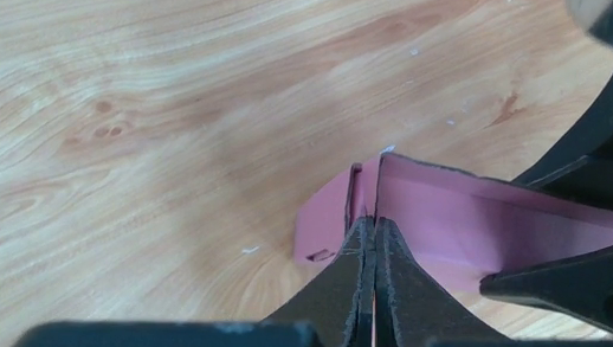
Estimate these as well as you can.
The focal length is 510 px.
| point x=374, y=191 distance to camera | 0.15 meters |
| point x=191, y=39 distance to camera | 0.24 meters |
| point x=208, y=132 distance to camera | 0.23 meters |
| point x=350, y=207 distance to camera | 0.17 meters |
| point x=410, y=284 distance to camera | 0.09 meters |
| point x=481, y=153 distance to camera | 0.25 meters |
